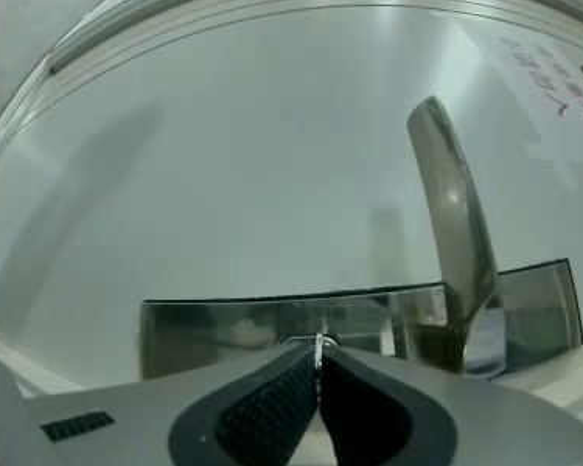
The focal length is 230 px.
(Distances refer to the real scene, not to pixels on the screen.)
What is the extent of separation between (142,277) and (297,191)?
142mm

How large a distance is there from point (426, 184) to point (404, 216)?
0.057 metres

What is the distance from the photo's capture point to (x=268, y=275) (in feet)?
0.513

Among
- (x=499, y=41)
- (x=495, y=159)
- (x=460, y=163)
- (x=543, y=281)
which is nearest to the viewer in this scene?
(x=460, y=163)

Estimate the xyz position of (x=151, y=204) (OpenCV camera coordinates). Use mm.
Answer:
(-127, -25, 201)

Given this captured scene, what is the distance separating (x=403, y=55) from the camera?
21.4cm

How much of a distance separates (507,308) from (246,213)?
0.642ft

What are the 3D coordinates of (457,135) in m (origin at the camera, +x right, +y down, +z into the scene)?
(0.144, -0.087, 0.165)

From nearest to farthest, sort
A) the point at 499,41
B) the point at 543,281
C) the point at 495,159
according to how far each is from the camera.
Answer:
1. the point at 543,281
2. the point at 495,159
3. the point at 499,41

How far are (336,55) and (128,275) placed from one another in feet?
1.014

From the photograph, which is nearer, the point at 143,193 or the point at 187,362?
the point at 187,362

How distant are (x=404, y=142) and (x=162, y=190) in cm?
21.6

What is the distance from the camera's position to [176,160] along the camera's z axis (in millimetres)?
213

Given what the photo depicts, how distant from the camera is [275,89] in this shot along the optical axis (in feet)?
0.731

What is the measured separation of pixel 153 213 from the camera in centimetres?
19.6

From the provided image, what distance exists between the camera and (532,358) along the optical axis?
0.310 feet

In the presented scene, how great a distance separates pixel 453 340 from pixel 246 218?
150mm

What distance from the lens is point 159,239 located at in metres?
0.185

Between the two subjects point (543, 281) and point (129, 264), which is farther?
point (129, 264)

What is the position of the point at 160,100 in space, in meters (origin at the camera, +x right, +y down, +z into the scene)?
(-0.171, -0.166, 0.262)

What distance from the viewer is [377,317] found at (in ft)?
0.424

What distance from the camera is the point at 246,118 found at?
0.702ft

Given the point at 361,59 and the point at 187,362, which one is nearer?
the point at 187,362
